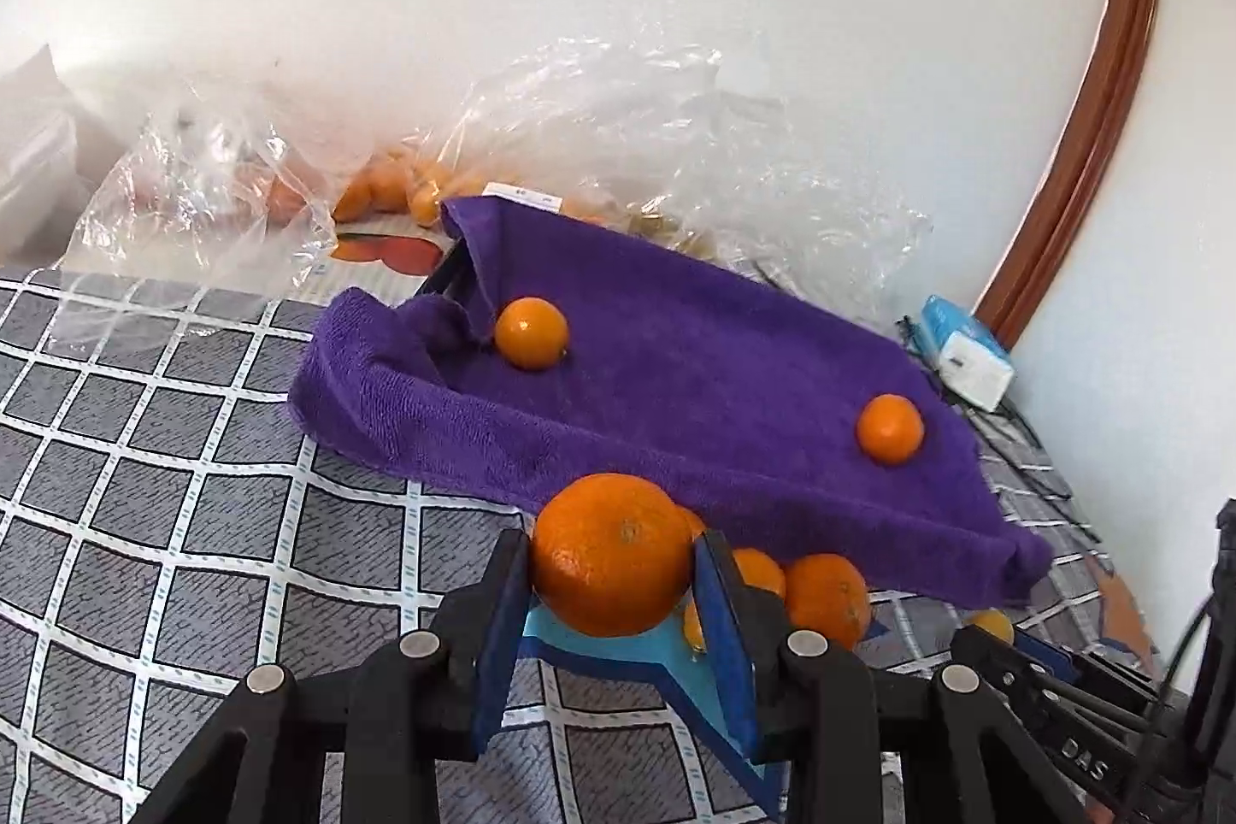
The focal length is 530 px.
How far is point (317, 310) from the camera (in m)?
0.221
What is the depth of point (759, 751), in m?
0.063
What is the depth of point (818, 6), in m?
0.348
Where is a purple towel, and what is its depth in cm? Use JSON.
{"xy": [703, 382], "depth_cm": 28.9}
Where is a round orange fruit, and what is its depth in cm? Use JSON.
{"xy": [612, 544], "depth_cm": 10.9}
